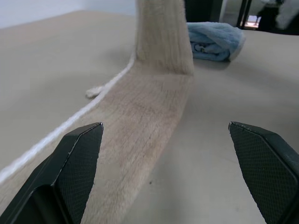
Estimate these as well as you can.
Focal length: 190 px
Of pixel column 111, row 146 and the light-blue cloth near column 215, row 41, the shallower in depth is pixel column 111, row 146.
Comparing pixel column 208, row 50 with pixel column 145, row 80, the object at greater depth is pixel column 208, row 50.
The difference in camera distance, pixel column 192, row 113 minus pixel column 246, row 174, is 126 millimeters.
